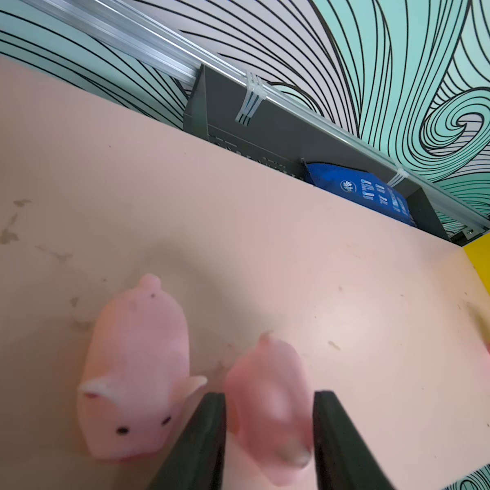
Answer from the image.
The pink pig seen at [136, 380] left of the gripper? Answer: yes
